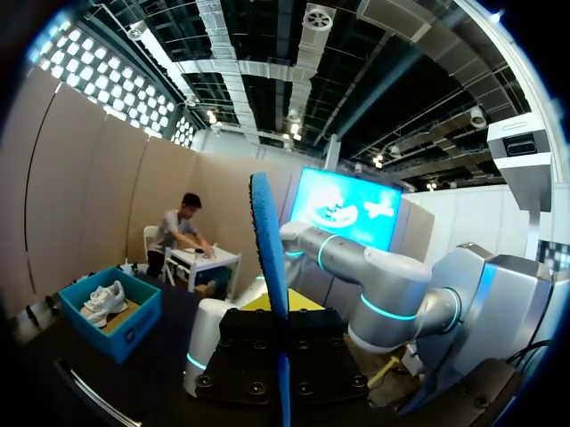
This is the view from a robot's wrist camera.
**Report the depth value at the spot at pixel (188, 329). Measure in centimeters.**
62.0cm

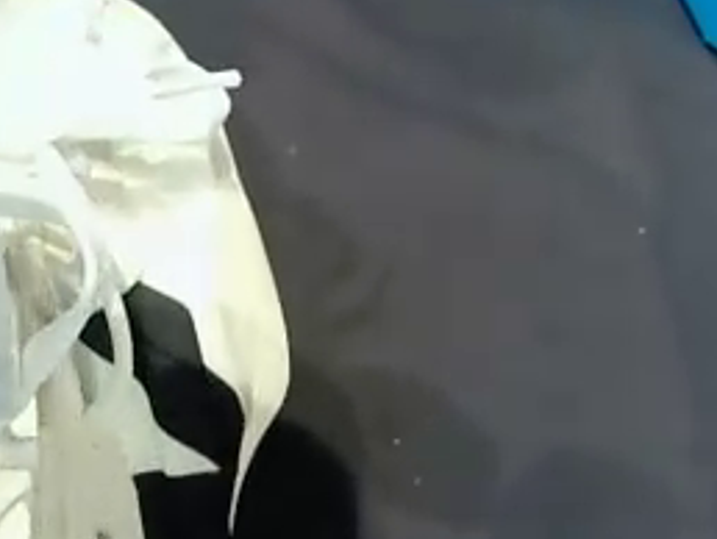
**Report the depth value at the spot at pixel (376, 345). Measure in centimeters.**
17.5cm

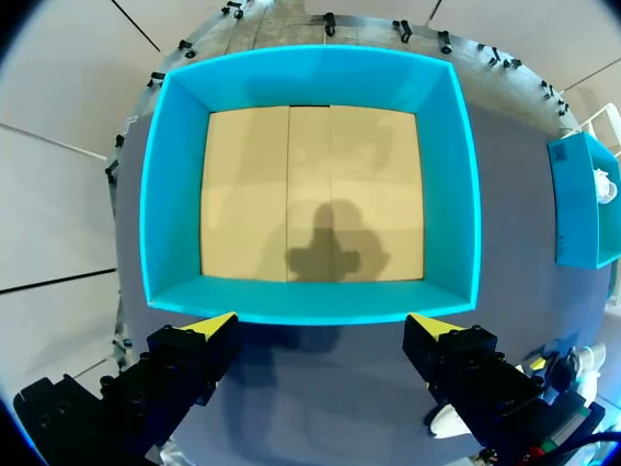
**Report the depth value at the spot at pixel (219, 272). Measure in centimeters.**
34.9cm

